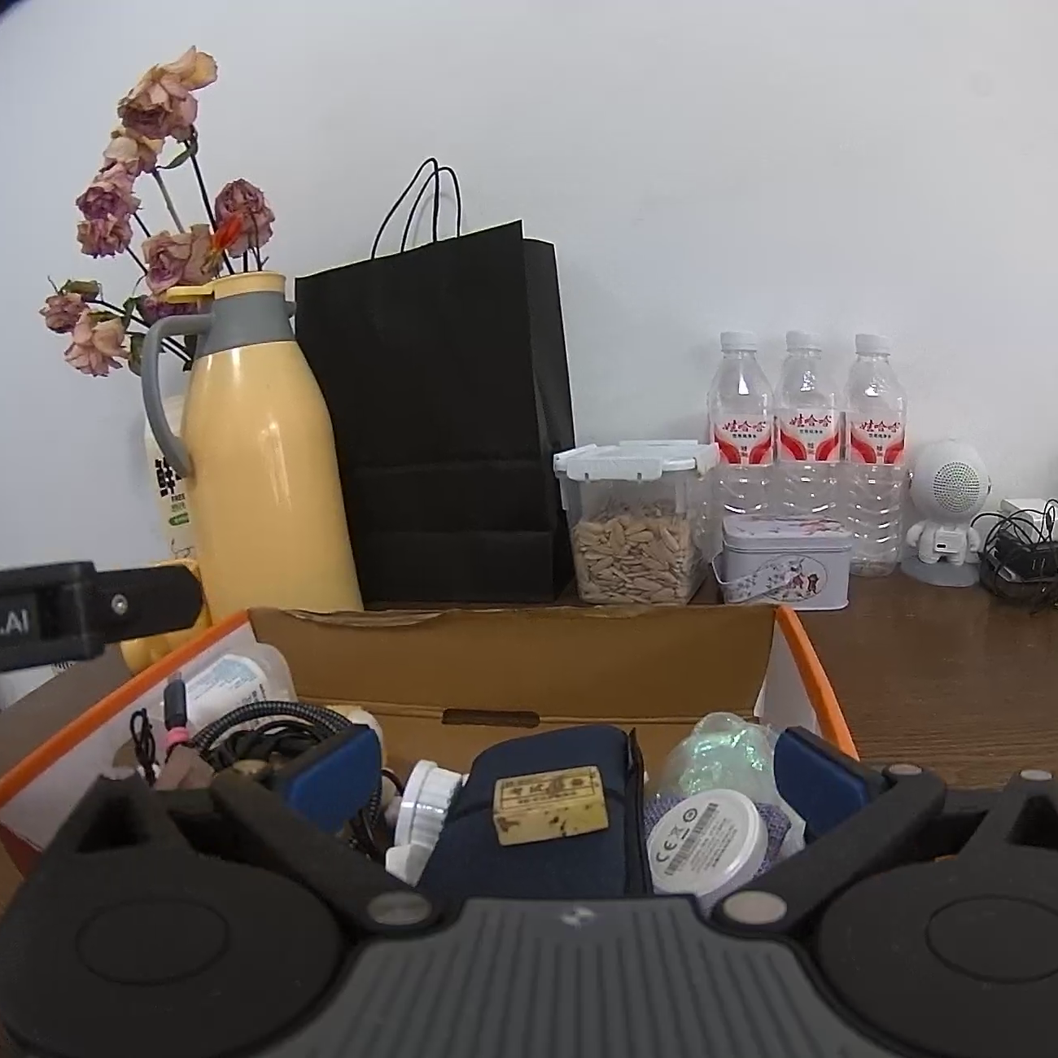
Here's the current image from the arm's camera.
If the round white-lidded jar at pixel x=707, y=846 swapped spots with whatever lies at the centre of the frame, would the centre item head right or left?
right
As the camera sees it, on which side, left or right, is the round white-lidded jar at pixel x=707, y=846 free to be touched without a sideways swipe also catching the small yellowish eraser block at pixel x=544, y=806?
right
